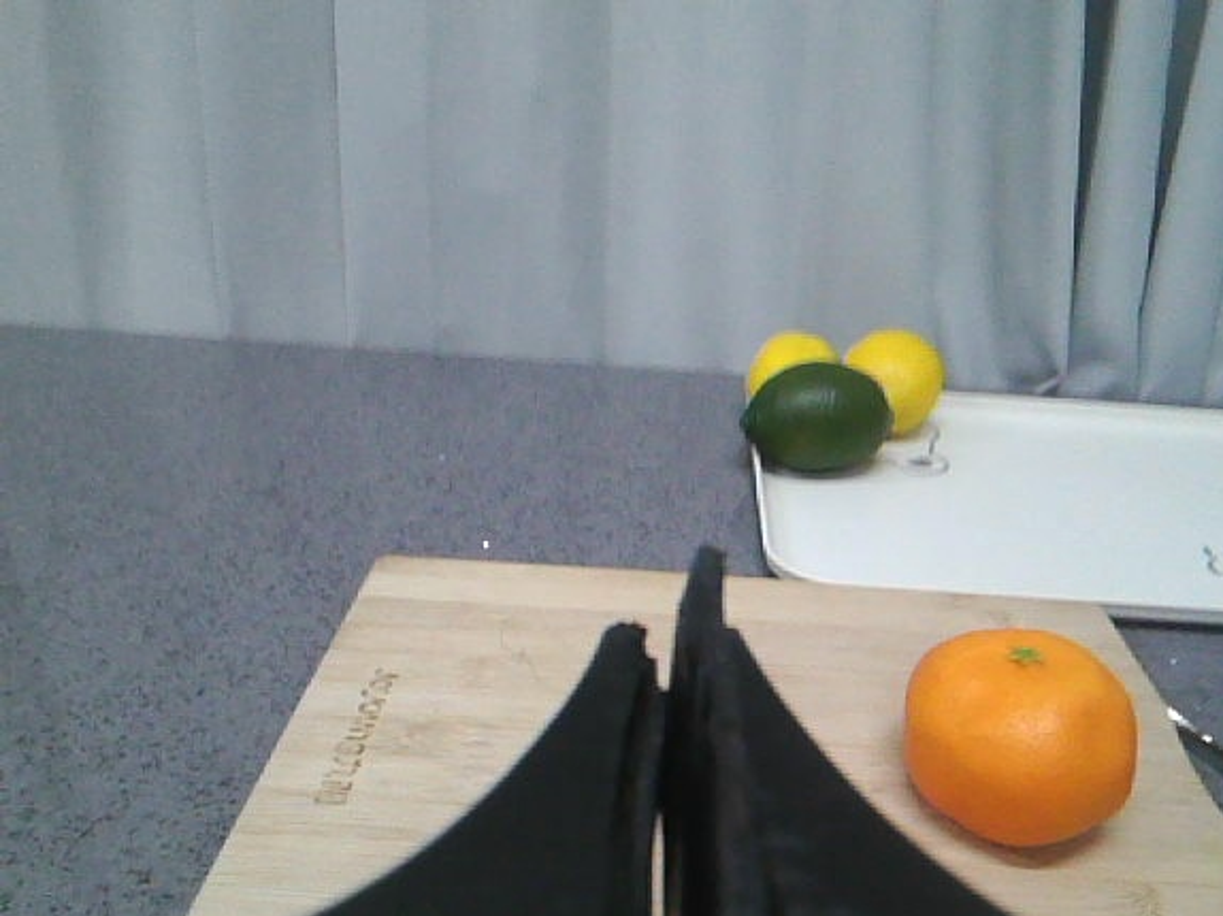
**The orange located at (1019, 723) is fixed. To meet it, should the tray located at (1147, 512) go farther from the camera or closer to the camera? Reply with one of those two words.**
closer

**Is the orange located at (1019, 723) broader than 2.8cm?**
Yes

**Vertically in the frame, which direction is the tray located at (1147, 512) from the orange located at (1019, 723): down or up?**
up

